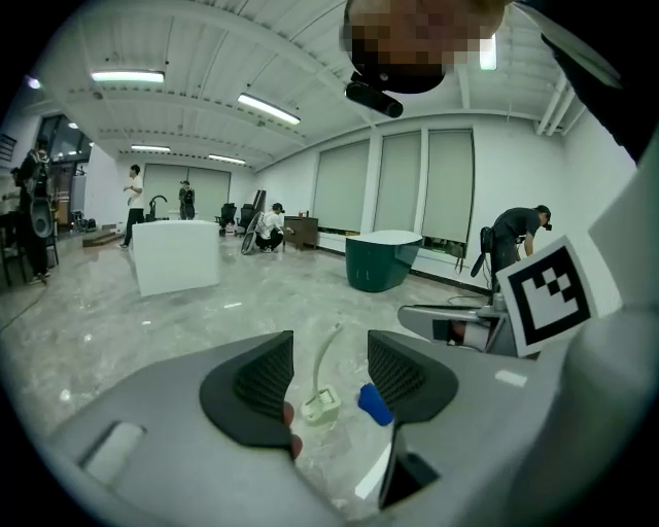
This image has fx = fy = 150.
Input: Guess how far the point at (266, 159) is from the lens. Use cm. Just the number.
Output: 436.6
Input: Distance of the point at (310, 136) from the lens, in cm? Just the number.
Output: 323.6
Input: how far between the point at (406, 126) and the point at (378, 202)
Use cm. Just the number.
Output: 152.1
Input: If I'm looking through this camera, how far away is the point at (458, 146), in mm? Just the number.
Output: 1715
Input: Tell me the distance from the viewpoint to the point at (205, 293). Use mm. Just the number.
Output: 1043
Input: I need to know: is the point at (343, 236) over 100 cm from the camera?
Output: yes
